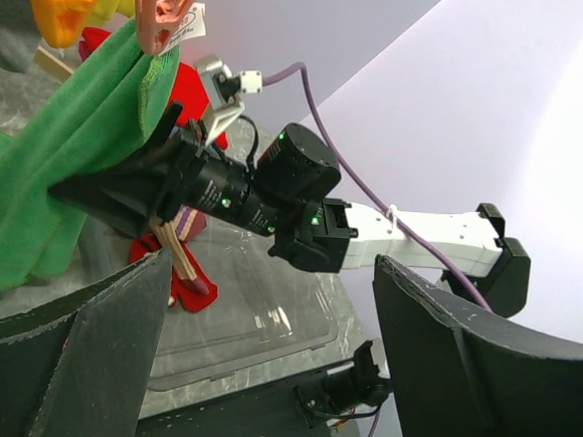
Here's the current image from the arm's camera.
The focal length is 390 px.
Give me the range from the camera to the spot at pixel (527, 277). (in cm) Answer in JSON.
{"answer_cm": 44.7}

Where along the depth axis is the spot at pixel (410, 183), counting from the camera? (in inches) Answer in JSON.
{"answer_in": 39.4}

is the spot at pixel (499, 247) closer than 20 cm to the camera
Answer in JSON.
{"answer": false}

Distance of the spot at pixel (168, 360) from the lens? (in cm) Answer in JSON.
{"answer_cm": 51.9}

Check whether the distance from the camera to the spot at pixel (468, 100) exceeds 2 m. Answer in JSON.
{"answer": false}

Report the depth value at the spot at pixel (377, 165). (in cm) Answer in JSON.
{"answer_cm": 106.6}

